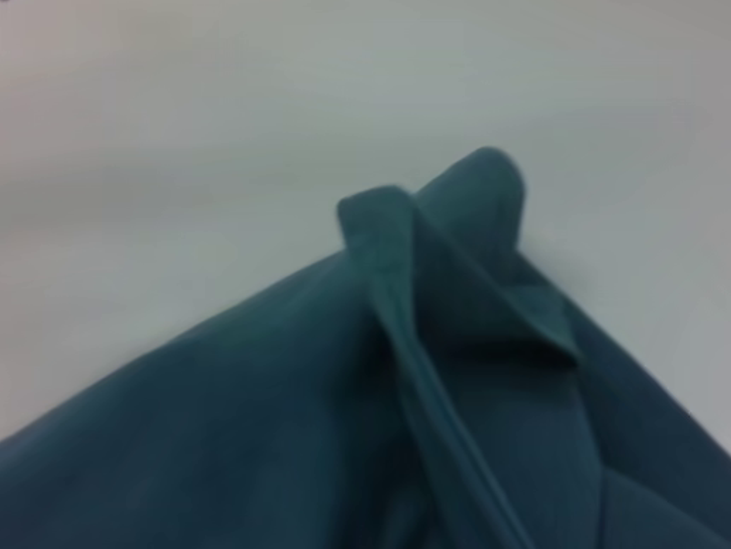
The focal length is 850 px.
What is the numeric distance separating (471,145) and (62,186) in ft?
0.59

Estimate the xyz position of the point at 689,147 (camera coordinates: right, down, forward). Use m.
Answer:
(0.162, -0.063, 0.430)

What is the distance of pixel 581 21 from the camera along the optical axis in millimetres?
480

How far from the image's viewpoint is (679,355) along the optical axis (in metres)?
0.34

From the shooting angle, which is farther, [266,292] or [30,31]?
[30,31]

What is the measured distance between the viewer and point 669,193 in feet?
1.33

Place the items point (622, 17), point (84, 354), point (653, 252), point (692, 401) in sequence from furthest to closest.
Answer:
point (622, 17), point (653, 252), point (692, 401), point (84, 354)

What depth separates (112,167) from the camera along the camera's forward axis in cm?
34.7

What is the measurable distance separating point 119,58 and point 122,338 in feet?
0.49

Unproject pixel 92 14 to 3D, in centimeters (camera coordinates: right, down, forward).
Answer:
(-12.4, -11.8, 40.2)

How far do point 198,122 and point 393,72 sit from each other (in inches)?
4.06

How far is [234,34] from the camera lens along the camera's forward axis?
41.3 cm

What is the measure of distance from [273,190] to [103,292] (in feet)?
0.27

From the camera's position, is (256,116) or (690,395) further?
(256,116)

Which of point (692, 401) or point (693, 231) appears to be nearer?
point (692, 401)

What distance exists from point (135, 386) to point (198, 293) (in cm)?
4.6

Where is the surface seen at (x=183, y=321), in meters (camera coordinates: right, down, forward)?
(-0.065, 0.017, 0.308)

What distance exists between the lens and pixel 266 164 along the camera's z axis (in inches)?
14.36

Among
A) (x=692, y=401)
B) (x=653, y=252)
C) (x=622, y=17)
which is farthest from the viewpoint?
(x=622, y=17)

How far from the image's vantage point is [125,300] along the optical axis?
1.014 ft

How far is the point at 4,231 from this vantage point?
1.042 ft

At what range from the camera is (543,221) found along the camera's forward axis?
377mm
